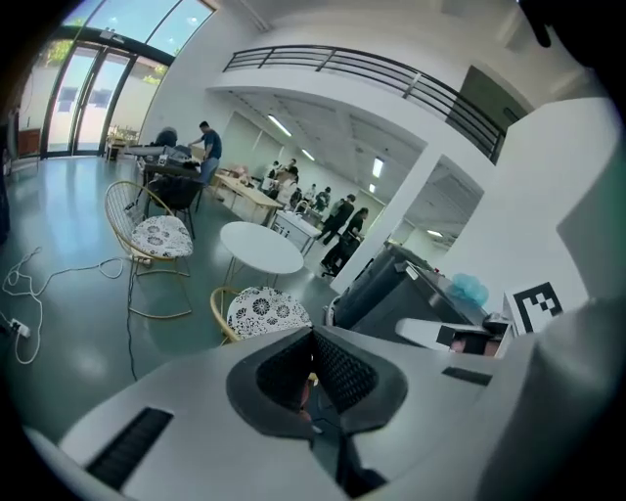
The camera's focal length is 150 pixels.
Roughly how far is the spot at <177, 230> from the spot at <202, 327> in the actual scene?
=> In the real scene, the spot at <177, 230> and the spot at <202, 327> are separated by 27.3 inches, point to point.
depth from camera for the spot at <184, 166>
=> Relative to the camera, the spot at <184, 166> sits at a depth of 52.4 inches.
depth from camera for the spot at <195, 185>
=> From the look of it, the spot at <195, 185> is 44.4 inches from the camera.
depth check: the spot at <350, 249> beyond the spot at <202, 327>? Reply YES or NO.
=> YES.
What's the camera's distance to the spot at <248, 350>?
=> Relative to the camera, the spot at <248, 350> sits at a depth of 2.6 inches.
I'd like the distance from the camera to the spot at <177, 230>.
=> The depth of the spot at <177, 230> is 31.0 inches.
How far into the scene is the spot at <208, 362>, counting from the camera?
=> Along the camera's viewing axis, the spot at <208, 362> is 2.0 inches out.
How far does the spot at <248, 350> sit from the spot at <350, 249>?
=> The Euclidean distance from the spot at <350, 249> to the spot at <248, 350> measures 103.0 inches.
